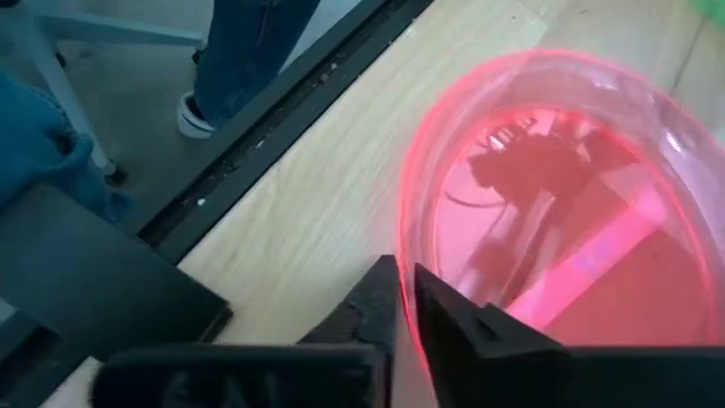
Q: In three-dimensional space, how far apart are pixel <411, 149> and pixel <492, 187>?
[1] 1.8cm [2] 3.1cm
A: [2] 3.1cm
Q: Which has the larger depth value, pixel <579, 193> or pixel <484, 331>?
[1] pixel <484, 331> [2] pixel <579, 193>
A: [2] pixel <579, 193>
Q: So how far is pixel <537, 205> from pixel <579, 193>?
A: 2.0cm
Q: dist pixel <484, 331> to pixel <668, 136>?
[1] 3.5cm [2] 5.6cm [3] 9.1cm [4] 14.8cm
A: [4] 14.8cm
